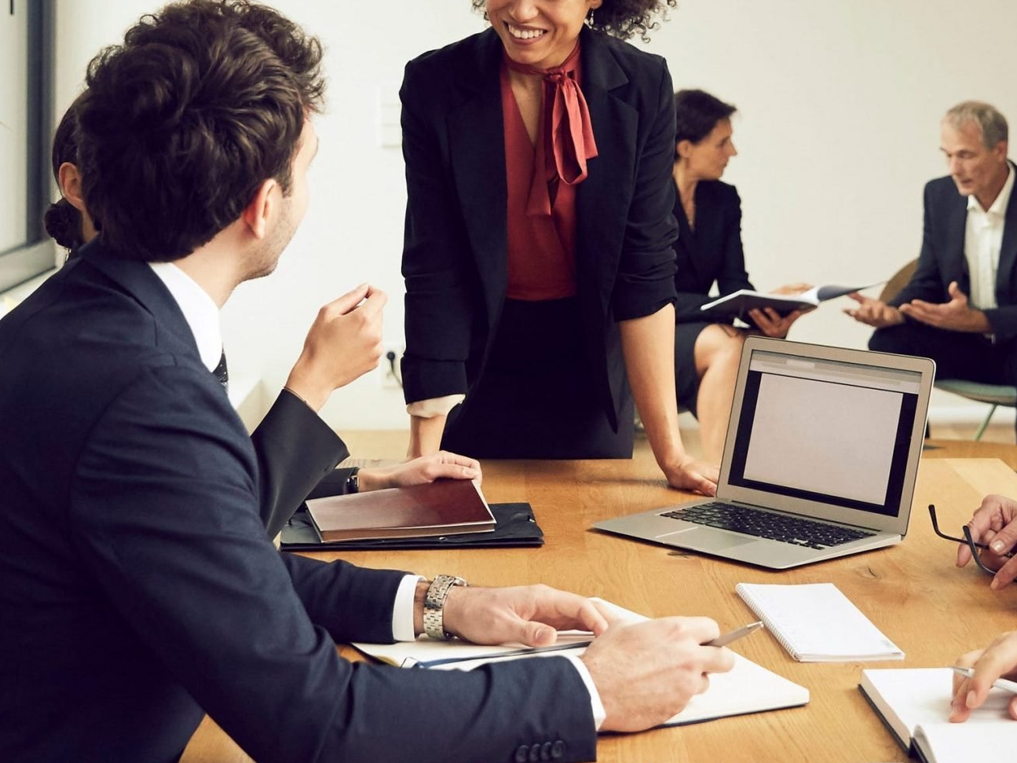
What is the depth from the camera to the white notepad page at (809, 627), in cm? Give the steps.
Edges: (736, 587), (903, 657)
Physical span parallel to the image plane ~ 20.2 cm
Apparent span = sqrt((903 - 736)**2 + (657 - 587)**2) = 181 px
Focal length ~ 1650 px
Depth = focal length * physical span / apparent span = 1650 * 20.2 / 181 = 184.1 cm
